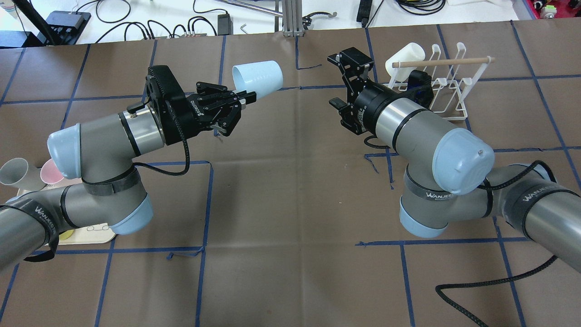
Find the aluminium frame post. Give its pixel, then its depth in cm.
(292, 9), 97.0 cm
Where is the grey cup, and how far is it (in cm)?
(16, 172), 85.8 cm
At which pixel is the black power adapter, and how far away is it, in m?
(225, 24), 1.203 m
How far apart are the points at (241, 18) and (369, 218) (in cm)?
90.7
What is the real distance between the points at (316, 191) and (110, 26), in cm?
107.2
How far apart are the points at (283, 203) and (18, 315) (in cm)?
68.0
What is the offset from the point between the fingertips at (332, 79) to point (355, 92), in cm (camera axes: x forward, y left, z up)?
-7.9, -2.8, -4.3
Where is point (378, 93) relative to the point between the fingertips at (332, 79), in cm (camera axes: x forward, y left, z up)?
-12.9, -5.4, -5.6
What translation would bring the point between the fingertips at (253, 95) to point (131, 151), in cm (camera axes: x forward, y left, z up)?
-11.0, 17.8, -11.3
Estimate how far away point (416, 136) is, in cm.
42.4
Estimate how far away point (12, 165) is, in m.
0.853
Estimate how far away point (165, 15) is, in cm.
126.0
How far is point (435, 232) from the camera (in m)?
0.497
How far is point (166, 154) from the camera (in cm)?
91.2
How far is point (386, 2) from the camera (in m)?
1.221
